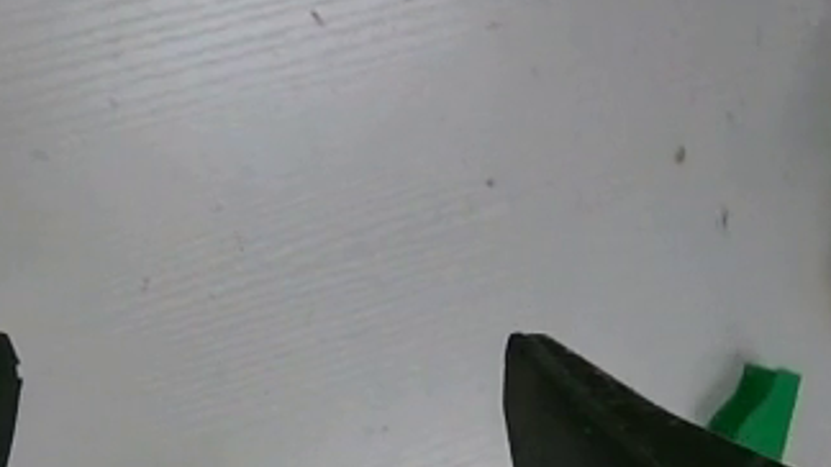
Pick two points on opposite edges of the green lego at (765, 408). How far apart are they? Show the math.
Actual size ~ 2.0 cm
Edge pixels: (735, 393), (792, 422)
Size in the image = sqrt((792 - 735)**2 + (422 - 393)**2) = 64 px
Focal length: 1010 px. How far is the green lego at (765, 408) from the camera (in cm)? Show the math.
Depth = focal length * actual size / size in the image = 1010 * 2.0 / 64 = 31.6 cm
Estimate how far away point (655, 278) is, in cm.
32.7
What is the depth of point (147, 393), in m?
0.279
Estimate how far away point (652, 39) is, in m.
0.328
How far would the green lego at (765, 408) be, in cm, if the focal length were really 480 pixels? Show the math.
Depth = focal length * actual size / size in the image = 480 * 2.0 / 64 = 15.0 cm
